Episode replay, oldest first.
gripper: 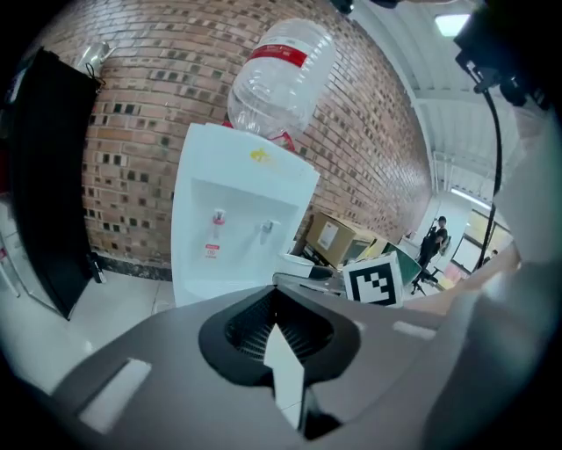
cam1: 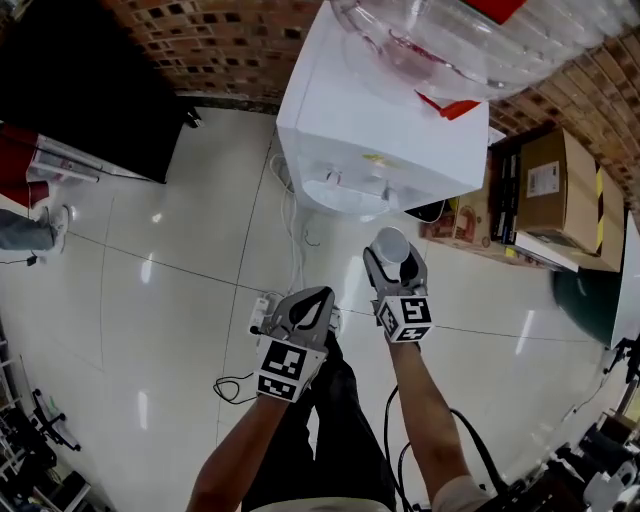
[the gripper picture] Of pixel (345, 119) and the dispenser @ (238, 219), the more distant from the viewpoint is pixel (345, 119).
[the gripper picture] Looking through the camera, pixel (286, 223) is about 32.5 centimetres away.
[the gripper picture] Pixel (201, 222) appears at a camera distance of 24.9 centimetres.
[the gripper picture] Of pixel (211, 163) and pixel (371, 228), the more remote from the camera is pixel (371, 228).
